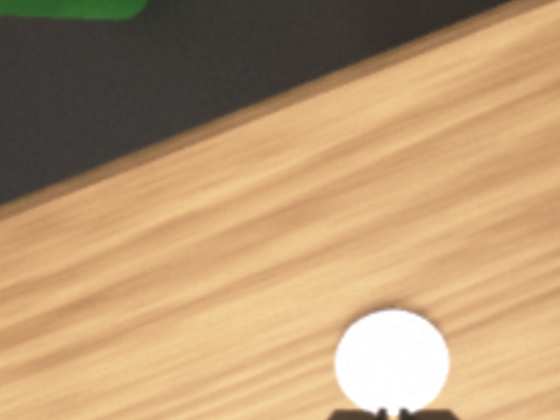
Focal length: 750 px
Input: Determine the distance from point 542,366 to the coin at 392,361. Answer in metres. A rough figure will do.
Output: That's roughly 0.03 metres.
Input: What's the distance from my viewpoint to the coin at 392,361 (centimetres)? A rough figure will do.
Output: It's about 17 centimetres away.
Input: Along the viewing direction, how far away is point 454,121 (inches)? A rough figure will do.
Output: Roughly 6 inches.
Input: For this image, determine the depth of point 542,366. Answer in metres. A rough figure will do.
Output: 0.17 metres.
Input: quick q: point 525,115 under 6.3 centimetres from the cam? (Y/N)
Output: N.
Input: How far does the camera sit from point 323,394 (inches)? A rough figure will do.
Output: 7 inches from the camera.
